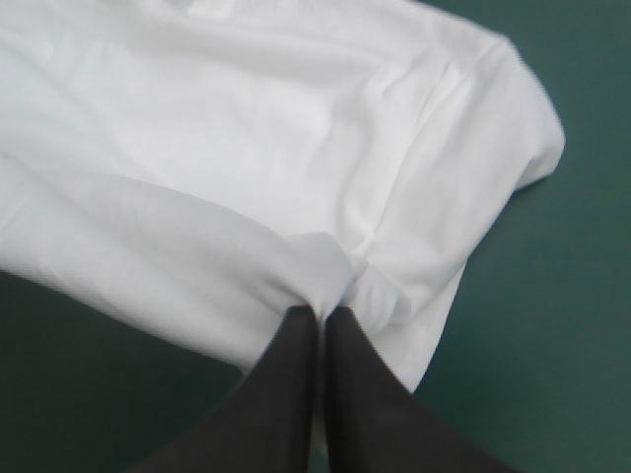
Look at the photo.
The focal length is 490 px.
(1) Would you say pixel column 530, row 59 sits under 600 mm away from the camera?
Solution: Yes
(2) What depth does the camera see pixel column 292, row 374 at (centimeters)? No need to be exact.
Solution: The camera is 9 cm from pixel column 292, row 374.
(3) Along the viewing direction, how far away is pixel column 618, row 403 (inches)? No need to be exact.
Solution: Its depth is about 8 in.
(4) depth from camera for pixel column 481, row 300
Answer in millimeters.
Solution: I'd say 241 mm.
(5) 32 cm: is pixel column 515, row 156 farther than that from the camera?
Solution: No
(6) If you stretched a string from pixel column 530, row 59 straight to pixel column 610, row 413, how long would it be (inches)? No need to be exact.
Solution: Straight line: 7 in.
